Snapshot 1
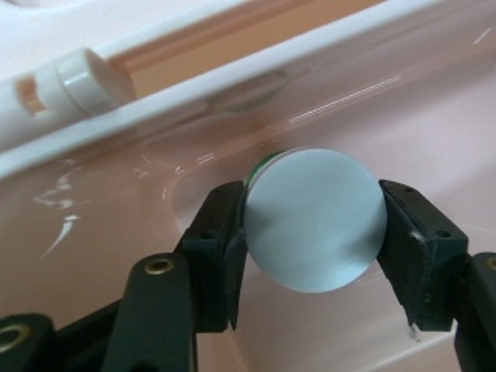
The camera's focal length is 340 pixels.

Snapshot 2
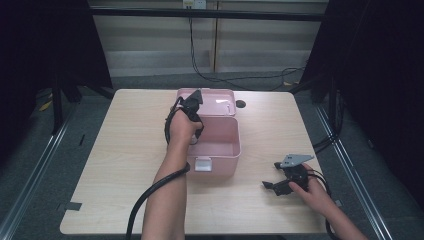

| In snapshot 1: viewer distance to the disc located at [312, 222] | 83 mm |
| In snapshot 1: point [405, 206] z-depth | 80 mm |
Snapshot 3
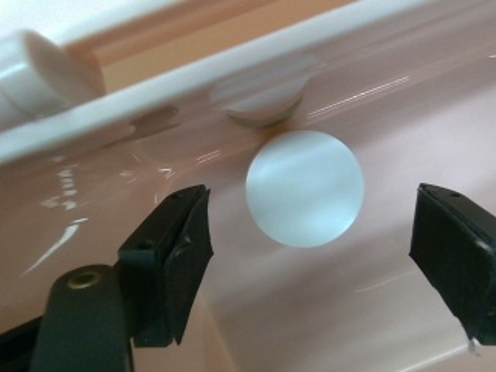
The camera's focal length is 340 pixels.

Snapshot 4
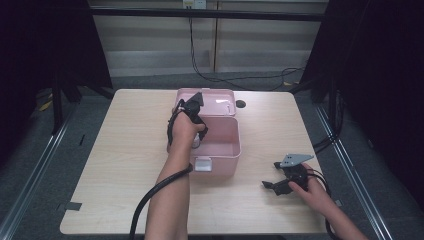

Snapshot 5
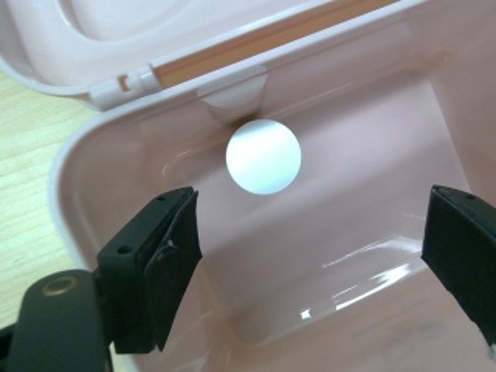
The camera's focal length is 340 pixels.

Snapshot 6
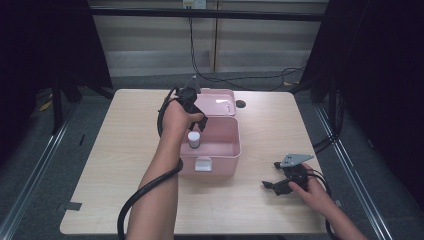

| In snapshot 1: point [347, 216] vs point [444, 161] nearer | point [347, 216] |
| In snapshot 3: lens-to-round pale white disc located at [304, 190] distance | 111 mm |
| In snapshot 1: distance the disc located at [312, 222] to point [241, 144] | 98 mm |
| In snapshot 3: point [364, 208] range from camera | 166 mm |
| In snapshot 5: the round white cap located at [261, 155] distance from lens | 178 mm |
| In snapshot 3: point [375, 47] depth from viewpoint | 152 mm |
